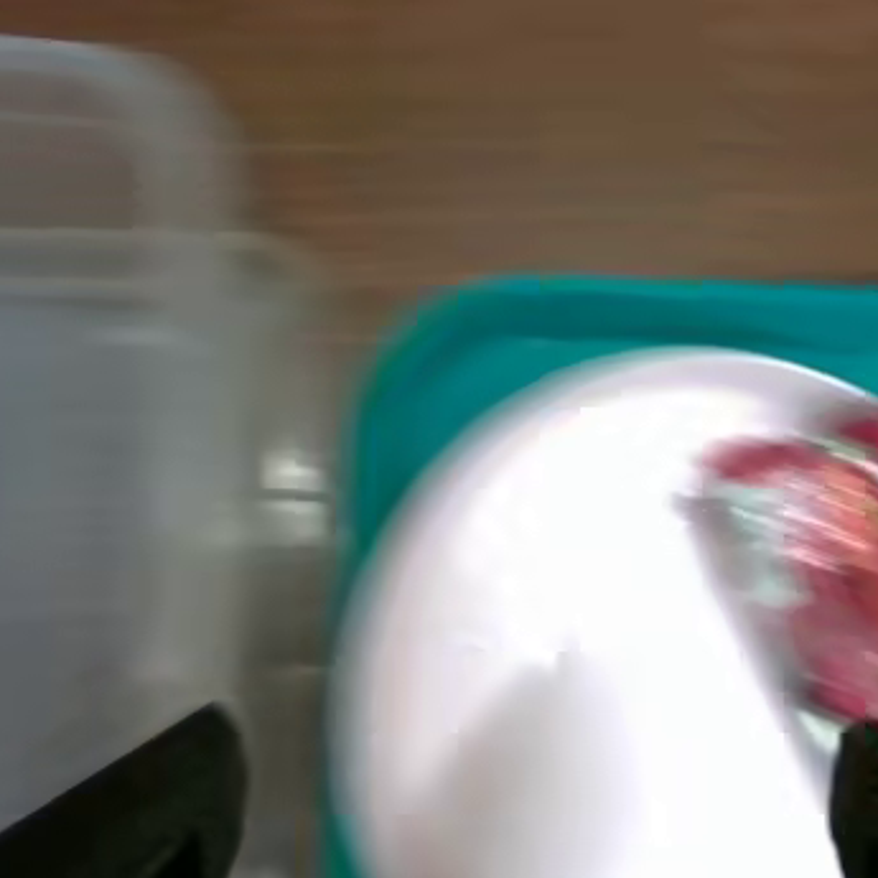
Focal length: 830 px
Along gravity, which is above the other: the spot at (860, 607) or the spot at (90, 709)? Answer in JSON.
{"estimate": "spot at (860, 607)"}
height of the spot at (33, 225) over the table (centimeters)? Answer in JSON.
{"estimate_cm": 2.0}
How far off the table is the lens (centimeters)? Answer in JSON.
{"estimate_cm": 23.1}
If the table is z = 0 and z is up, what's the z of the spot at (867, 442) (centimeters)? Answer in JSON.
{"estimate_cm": 2.6}
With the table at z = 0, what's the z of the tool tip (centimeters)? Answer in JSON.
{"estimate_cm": 13.2}
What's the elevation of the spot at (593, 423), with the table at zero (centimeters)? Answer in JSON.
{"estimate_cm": 2.1}
